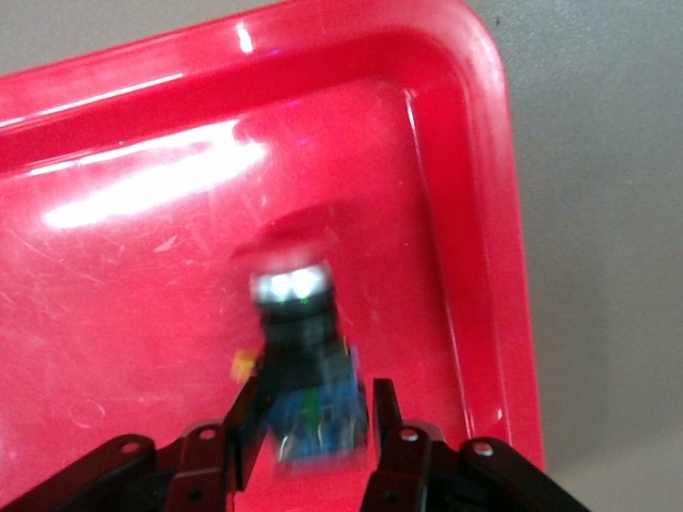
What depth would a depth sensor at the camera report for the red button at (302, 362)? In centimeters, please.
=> 14.5 centimetres
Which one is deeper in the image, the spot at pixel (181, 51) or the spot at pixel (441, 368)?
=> The spot at pixel (441, 368)
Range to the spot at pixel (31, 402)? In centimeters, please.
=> 18.5 centimetres
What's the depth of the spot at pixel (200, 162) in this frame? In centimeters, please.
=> 15.6 centimetres
